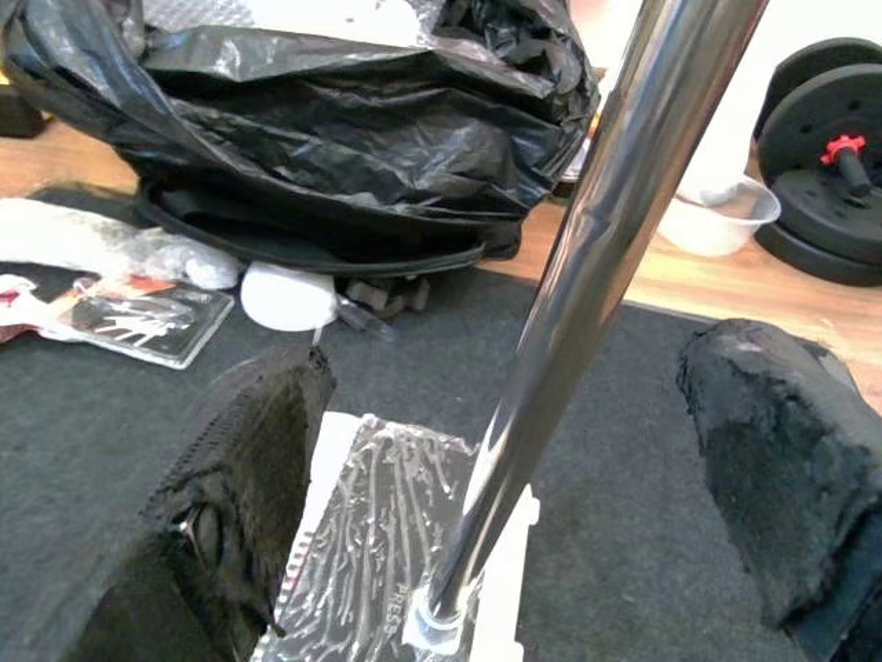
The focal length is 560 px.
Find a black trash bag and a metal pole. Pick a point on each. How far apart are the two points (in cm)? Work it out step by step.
Black trash bag: at (328, 155), depth ≈ 47.1 cm
Metal pole: at (686, 44), depth ≈ 7.8 cm
Gap across the image ≈ 16.3 cm
Depth gap = 47.1 − 7.8 = 39.3 cm
Distance = √(gap across the image² + depth gap²) = √(16.3² + 39.3²) = 42.5 cm
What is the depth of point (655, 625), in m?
0.358
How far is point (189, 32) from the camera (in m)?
0.443
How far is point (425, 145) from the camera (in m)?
0.478
